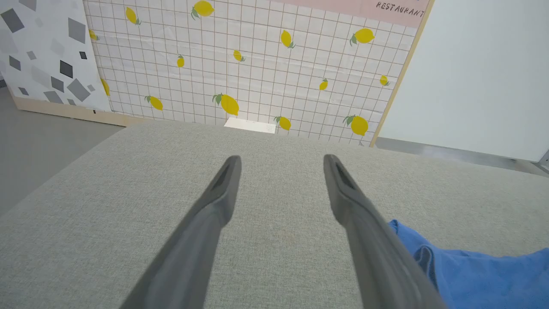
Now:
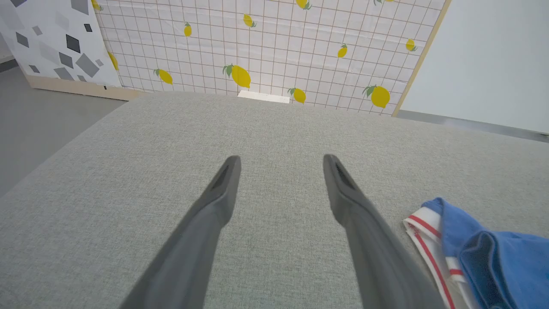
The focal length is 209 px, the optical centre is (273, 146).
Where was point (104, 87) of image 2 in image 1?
[94, 111]
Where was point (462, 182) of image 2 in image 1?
[421, 206]
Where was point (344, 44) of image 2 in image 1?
[324, 79]
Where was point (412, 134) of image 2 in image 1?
[380, 163]
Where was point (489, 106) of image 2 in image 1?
[459, 133]
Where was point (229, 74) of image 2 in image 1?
[218, 102]
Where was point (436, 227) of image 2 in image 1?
hidden
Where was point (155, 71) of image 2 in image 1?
[146, 97]
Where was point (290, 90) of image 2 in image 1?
[276, 118]
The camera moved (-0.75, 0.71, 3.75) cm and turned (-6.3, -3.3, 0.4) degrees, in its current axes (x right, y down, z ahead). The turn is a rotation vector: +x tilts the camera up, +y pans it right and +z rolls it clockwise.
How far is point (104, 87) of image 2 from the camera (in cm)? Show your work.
Same point in image 1: (94, 111)
Lens distortion: small
With the camera's turn undone = (94, 111) rotated by (6.3, 3.3, -0.4) degrees = (110, 90)
Disparity in x = 110 − 104 = 6 px, too small to triangulate
Depth ≈ 100.6 cm
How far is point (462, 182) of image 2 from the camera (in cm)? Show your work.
Same point in image 1: (421, 206)
Lens distortion: too large to triangulate
Depth ≈ 26.0 cm
